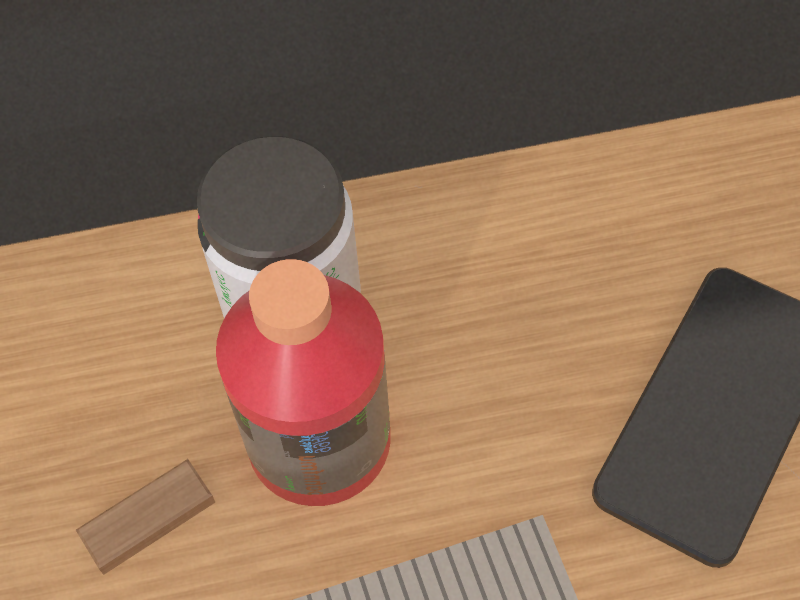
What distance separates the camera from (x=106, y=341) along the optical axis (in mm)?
613

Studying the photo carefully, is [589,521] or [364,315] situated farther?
[589,521]

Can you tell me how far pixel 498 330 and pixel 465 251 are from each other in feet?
0.157

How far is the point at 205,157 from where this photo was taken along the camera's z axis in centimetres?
79.0

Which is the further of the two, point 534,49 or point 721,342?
point 534,49

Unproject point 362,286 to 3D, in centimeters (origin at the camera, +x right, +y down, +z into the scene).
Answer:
(-1.9, -0.7, 62.5)

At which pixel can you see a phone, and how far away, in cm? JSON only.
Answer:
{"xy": [710, 421], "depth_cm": 57.6}

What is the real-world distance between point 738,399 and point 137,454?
0.282 metres

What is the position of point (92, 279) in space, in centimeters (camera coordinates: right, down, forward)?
(-15.5, -1.0, 63.1)

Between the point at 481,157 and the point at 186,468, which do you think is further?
the point at 481,157

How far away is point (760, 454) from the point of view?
1.861 ft

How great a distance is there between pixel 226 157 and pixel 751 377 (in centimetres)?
26.4

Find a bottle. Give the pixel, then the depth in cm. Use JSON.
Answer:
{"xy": [307, 383], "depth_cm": 48.0}

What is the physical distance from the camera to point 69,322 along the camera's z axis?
0.619 m

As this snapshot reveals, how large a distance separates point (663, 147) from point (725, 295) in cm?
9.7

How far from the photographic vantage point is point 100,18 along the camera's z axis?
26.30 inches

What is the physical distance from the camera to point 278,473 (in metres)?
0.541

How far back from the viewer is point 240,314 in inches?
19.48

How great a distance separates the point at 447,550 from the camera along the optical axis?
21.86 inches
